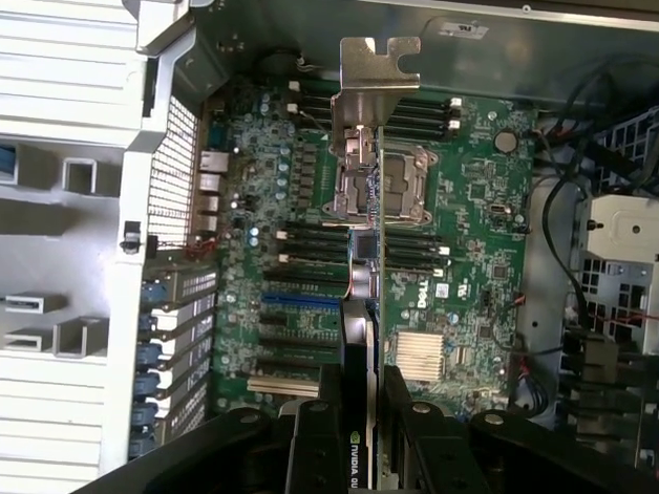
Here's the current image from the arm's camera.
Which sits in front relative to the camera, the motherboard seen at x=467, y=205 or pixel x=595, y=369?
Looks like pixel x=595, y=369.

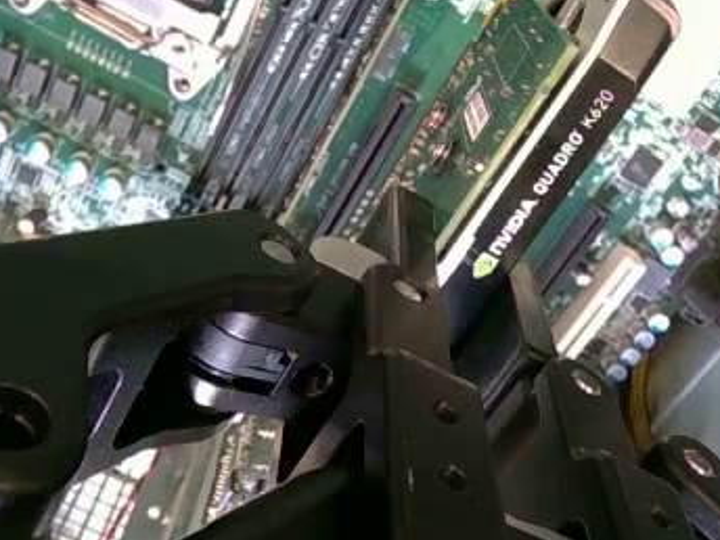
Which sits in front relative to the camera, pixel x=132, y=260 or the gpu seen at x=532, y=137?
Looks like pixel x=132, y=260.

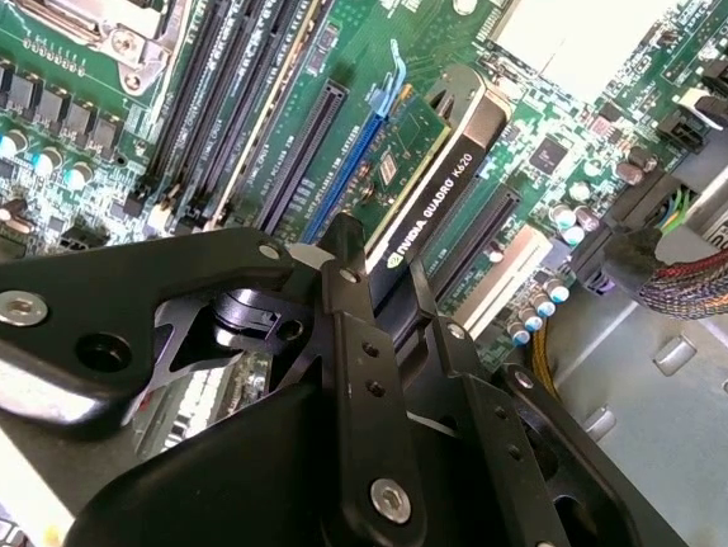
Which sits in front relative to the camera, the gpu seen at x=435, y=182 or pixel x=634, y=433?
Looks like the gpu seen at x=435, y=182.

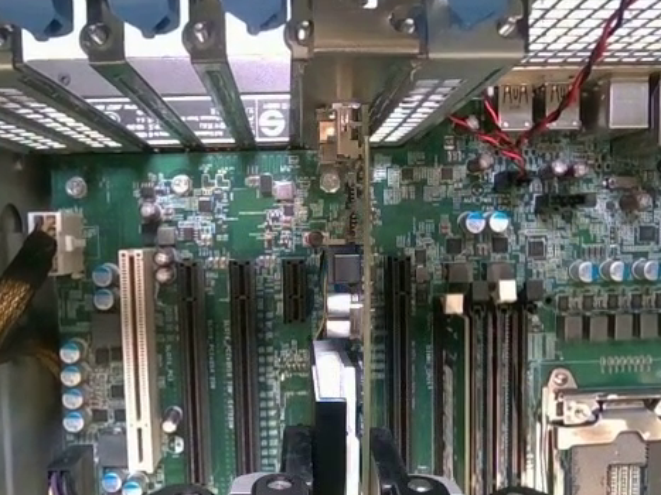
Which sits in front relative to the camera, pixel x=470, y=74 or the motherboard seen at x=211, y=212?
Looks like pixel x=470, y=74.

